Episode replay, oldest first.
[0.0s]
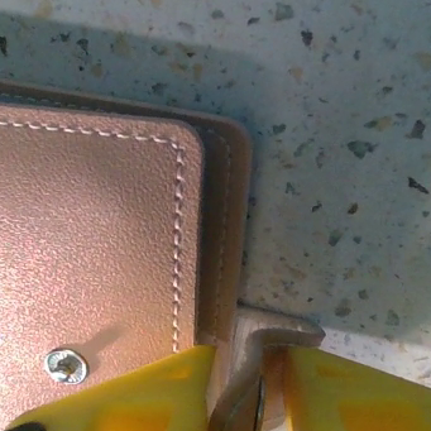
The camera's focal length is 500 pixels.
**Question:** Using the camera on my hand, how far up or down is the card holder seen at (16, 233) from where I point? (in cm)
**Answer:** Up 2.5 cm

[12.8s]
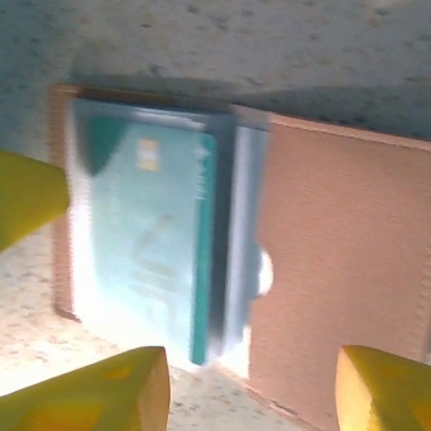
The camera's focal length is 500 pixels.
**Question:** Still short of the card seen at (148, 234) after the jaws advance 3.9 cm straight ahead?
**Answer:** Yes

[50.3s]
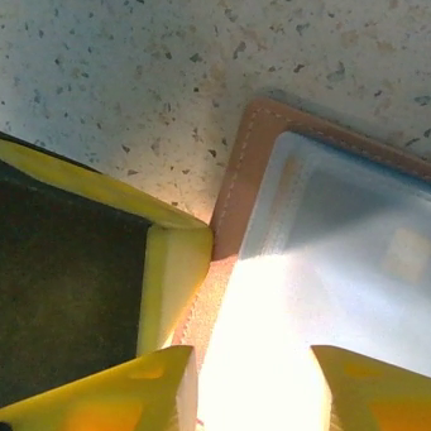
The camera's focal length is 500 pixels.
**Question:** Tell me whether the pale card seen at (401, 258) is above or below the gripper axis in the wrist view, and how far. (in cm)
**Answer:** Up 1.0 cm

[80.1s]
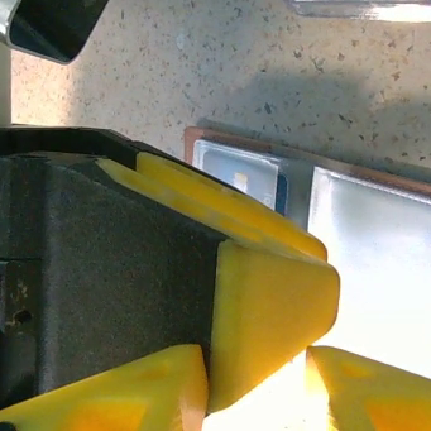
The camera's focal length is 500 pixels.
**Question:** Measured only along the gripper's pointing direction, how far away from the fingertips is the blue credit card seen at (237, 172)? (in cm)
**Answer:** Around 12.2 cm

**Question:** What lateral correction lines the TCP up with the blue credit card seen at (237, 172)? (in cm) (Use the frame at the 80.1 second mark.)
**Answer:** Left 0.5 cm

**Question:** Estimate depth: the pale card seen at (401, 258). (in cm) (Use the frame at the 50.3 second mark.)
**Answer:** Around 10.9 cm

